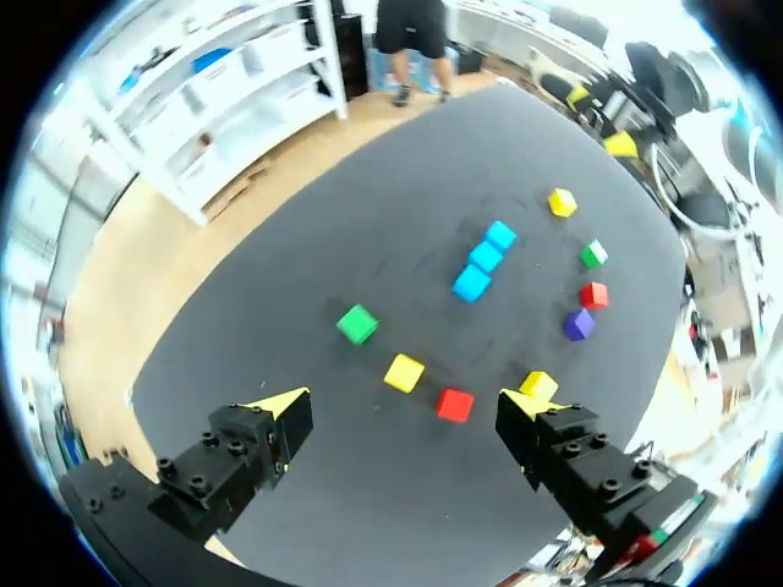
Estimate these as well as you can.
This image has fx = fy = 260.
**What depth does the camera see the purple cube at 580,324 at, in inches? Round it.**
11 inches

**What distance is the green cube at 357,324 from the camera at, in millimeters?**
273 millimeters

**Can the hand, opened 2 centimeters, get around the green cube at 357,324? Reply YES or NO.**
NO

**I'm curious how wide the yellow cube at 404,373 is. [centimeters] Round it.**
3 centimeters

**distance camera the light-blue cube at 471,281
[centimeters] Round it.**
29 centimeters

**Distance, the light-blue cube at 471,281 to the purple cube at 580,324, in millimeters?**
161 millimeters

